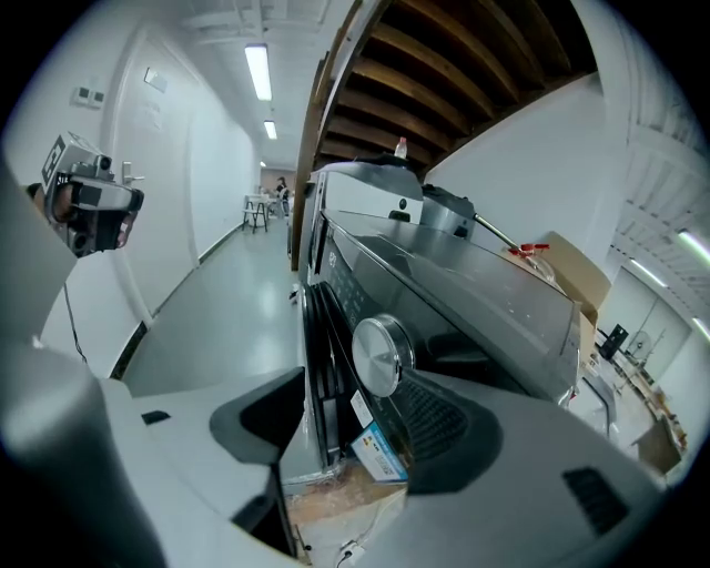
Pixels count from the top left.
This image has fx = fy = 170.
Which one is more in the foreground, point (351, 307) or the dark washing machine seen at (477, 291)? Answer in a sentence. The dark washing machine seen at (477, 291) is closer.
Which one is more in the foreground, the dial seen at (382, 356) or point (493, 220)? Answer in a sentence. The dial seen at (382, 356) is closer.
Which one is more in the foreground, point (287, 282) or point (346, 243)? Answer in a sentence. Point (346, 243) is closer.
Which one is more in the foreground, point (338, 149) or point (263, 260)? Answer in a sentence. Point (338, 149) is closer.
What's the camera's distance to point (450, 155)? Tell me briefly. 51.3 in.
